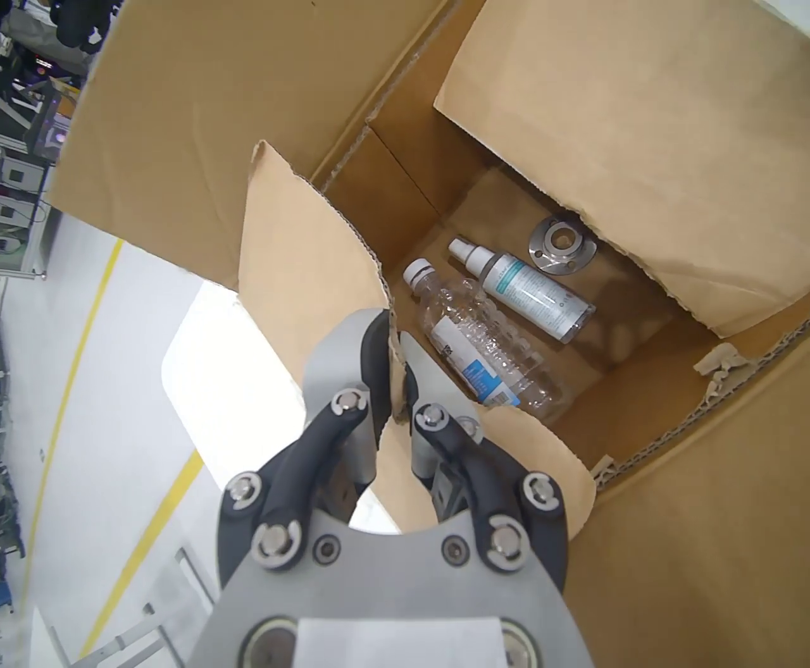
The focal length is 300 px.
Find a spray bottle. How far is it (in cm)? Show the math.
Pixel: (532, 290)
Edges: (451, 240), (581, 327)
Size in pixels = sqrt((581 - 451)^2 + (327 - 240)^2) = 156 px
Physical size ≈ 14.0 cm
Distance from the camera = focal length * physical size / size in pixels = 300 * 14.0 / 156 = 26.9 cm
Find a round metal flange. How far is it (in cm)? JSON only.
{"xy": [563, 244], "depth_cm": 26.5}
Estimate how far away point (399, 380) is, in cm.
10.6
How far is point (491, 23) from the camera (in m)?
0.167
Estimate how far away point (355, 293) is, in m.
0.132
